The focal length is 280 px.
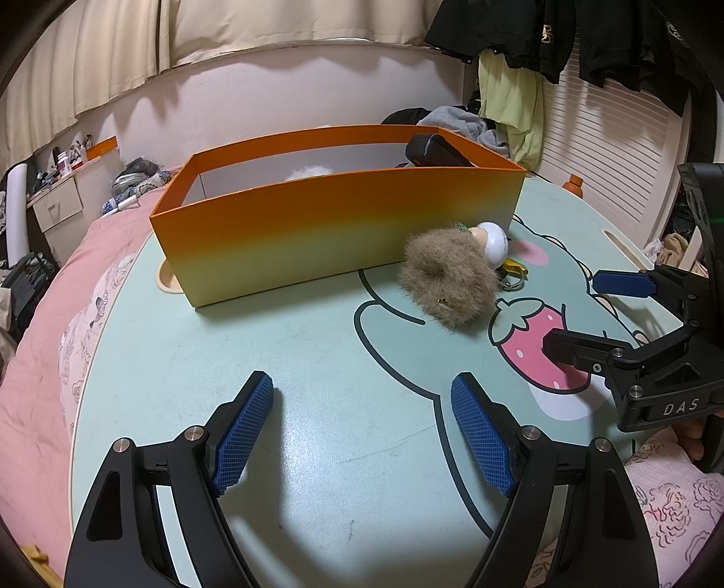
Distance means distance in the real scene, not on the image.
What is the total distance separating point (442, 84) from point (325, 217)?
1.512 metres

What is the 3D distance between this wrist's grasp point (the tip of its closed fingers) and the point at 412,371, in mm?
25

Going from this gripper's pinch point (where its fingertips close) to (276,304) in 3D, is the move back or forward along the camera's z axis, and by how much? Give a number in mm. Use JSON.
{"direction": "forward", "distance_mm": 29}

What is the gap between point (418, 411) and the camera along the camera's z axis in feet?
0.375

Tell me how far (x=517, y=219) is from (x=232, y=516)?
321 millimetres

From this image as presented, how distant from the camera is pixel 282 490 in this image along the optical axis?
0.292 feet

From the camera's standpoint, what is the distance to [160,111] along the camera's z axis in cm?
84.8

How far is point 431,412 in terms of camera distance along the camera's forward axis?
0.114 m

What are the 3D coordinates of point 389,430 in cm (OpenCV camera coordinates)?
(1.2, 5.4, 10.9)

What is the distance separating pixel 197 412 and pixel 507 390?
151mm

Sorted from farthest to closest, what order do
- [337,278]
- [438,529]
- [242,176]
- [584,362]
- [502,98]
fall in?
[502,98] > [242,176] > [337,278] > [584,362] > [438,529]

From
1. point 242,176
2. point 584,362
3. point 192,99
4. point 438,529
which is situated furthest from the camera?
point 192,99

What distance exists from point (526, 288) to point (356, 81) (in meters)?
1.365

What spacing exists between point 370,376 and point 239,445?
0.069 meters

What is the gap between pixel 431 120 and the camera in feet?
3.310

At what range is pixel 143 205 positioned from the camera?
0.849 metres

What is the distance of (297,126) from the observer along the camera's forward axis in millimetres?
1140

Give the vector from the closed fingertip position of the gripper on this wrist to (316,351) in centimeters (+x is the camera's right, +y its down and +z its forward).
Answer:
(-2.1, -1.1, 0.7)

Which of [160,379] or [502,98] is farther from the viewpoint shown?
[502,98]

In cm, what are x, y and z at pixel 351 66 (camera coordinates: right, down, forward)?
(-4.0, -112.1, 96.4)

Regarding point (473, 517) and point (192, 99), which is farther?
point (192, 99)

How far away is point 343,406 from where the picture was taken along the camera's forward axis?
116 millimetres

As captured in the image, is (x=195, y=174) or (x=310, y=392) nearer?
(x=310, y=392)

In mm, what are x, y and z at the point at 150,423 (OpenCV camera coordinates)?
(-106, 61, 102)

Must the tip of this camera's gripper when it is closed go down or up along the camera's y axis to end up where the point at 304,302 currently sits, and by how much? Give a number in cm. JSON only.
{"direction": "up", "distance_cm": 3.5}

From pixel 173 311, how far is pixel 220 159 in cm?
13.7

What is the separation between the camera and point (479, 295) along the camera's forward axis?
0.133 m
